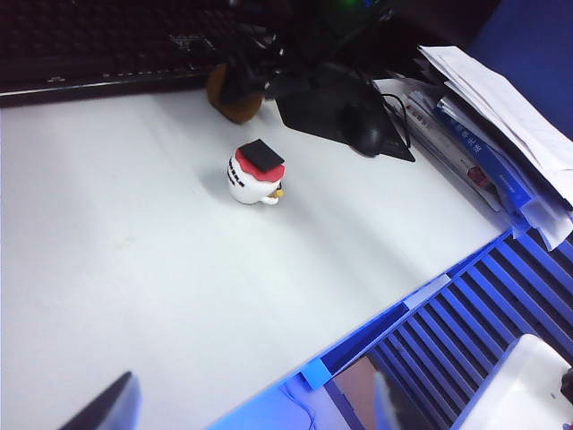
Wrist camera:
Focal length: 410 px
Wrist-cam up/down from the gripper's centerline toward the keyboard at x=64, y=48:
up
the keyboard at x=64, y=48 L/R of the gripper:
left
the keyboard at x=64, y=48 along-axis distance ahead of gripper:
34.5 centimeters
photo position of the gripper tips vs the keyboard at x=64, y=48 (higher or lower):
lower
